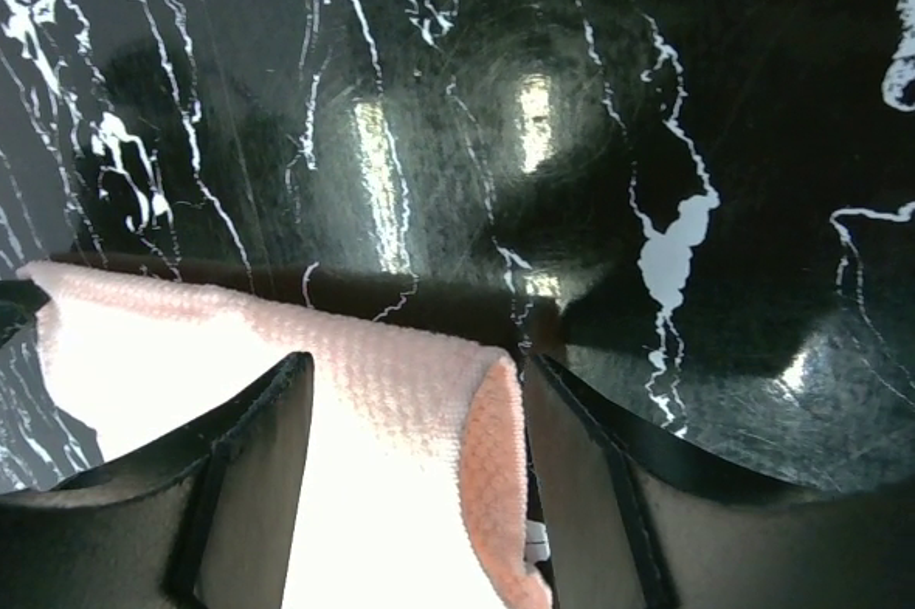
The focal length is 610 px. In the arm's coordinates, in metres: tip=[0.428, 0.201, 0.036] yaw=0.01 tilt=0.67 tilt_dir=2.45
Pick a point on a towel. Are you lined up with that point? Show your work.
Towel: at (410, 526)
Going straight down, the gripper lands at: (442, 342)
Error right in the image: about -0.002 m
Error up in the image: about -0.053 m
Image right, in the arm's axes = (cos(yaw), sin(yaw)) = (cos(0.01), sin(0.01)) = (1.000, 0.010)
Image up, in the arm's axes = (-sin(yaw), cos(yaw)) = (-0.010, 1.000)
Move = error right * image right + error up * image up = -0.002 * (1.000, 0.010) + (-0.053) * (-0.010, 1.000) = (-0.001, -0.053) m
Goal = tip + move = (0.428, 0.201) + (-0.001, -0.053) = (0.427, 0.148) m
Length of the move = sqrt((-0.001)^2 + (-0.053)^2) = 0.053 m
Lined up (within 0.02 m)? 0.053 >= 0.02, so no
